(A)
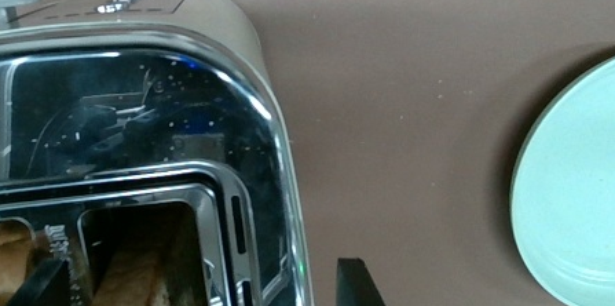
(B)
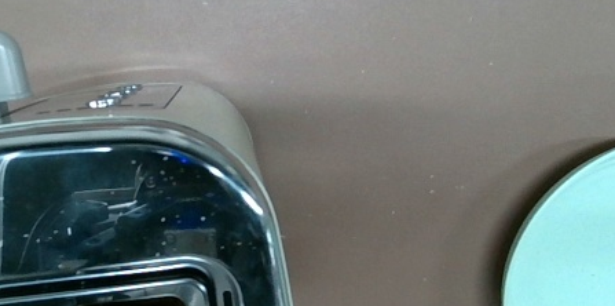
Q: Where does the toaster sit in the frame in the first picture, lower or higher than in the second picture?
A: Higher.
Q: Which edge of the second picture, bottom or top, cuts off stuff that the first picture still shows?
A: Bottom.
